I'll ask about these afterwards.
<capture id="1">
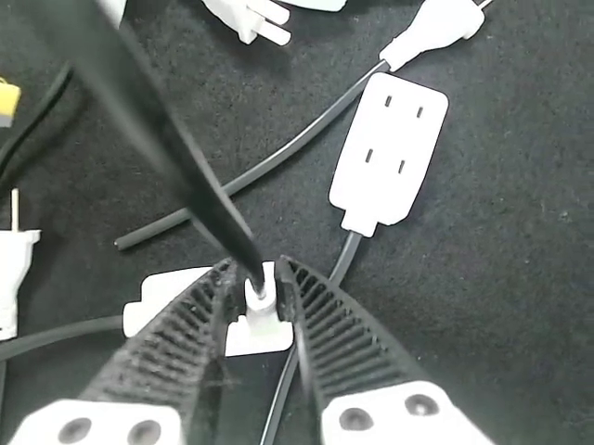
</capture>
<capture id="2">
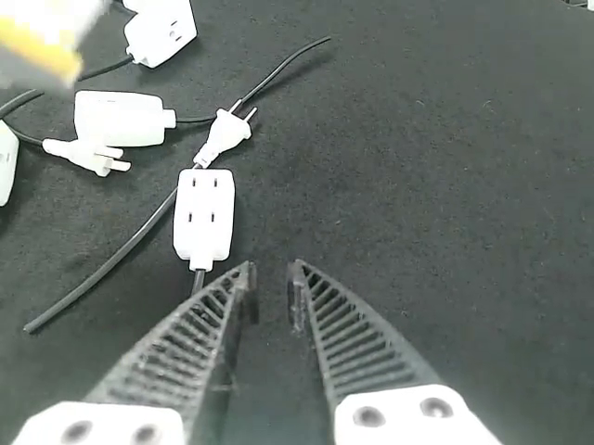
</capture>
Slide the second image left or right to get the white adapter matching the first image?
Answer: right
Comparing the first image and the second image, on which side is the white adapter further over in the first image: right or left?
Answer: right
